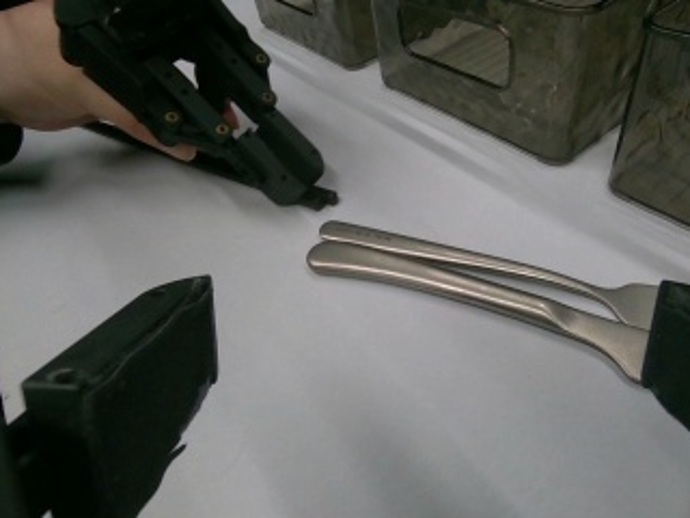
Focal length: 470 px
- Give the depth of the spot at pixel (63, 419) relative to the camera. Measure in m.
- 0.059 m
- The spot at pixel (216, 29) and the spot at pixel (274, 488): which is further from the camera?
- The spot at pixel (216, 29)
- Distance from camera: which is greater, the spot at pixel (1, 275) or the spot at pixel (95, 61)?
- The spot at pixel (1, 275)
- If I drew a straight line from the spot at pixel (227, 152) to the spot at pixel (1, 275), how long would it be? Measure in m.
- 0.142 m
